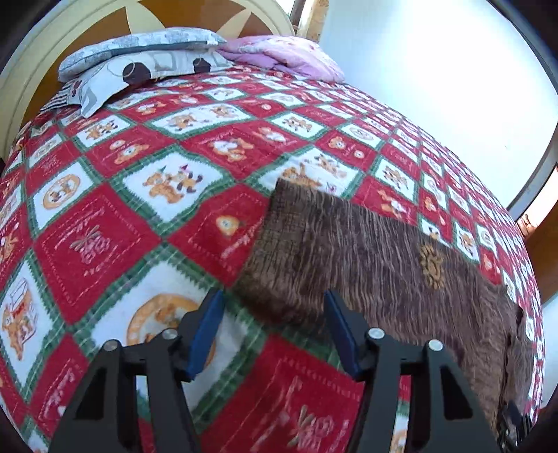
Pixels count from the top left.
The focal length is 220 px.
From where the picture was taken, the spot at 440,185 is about 14 in away.
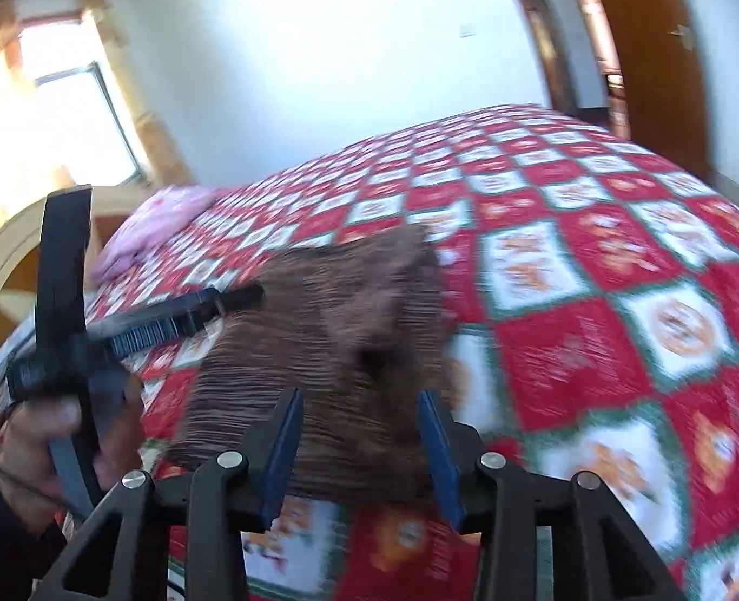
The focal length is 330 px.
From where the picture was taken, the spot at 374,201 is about 20 in away.
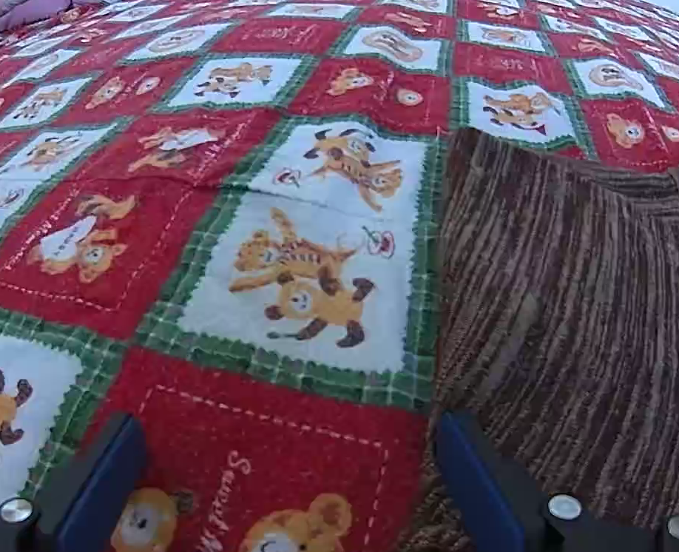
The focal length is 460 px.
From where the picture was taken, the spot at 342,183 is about 8 in away.
